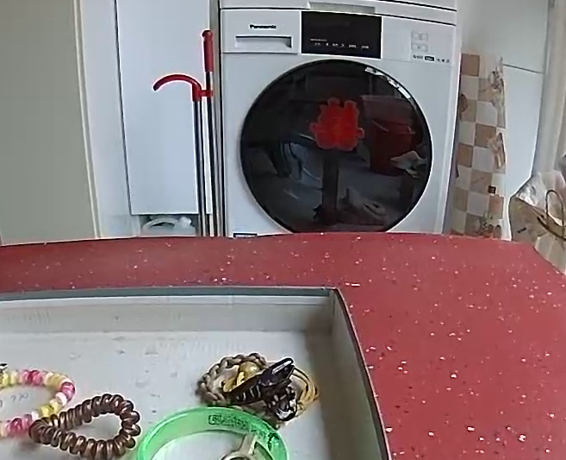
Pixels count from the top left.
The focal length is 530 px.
Distance from camera: which is greater, point (458, 216) or point (204, 331)? Answer: Point (458, 216) sits farther back.
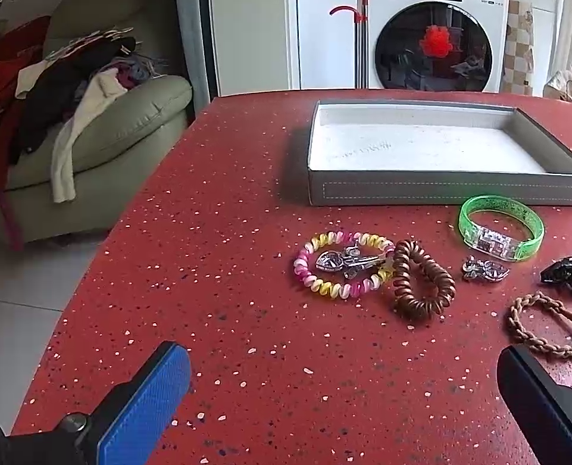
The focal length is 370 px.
Distance from camera: which is greater, point (340, 361) or point (246, 451)? Answer: Point (340, 361) sits farther back.
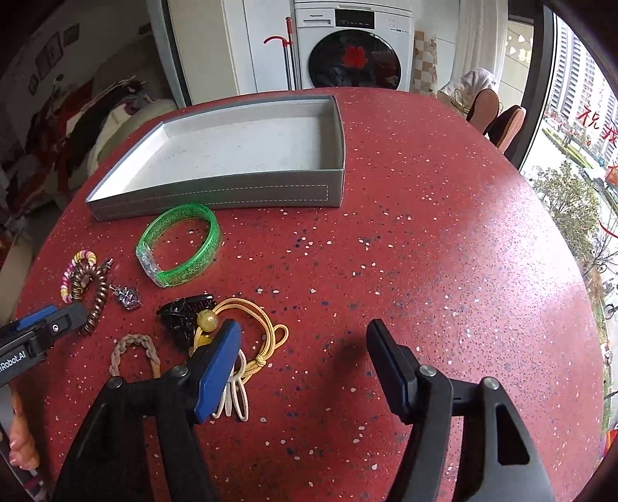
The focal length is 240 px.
Distance from camera: which is greater, point (380, 288) or point (447, 365)? Answer: Point (380, 288) sits farther back.
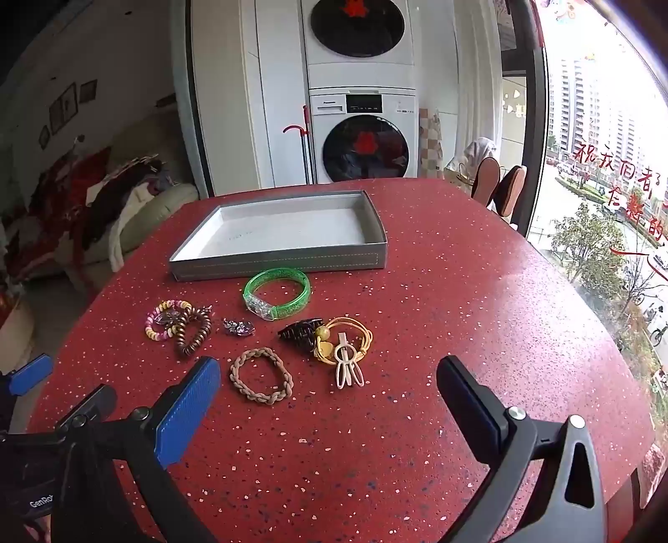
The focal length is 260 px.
Distance from camera: which is greater, point (173, 211) or point (322, 140)? Answer: Point (322, 140) sits farther back.
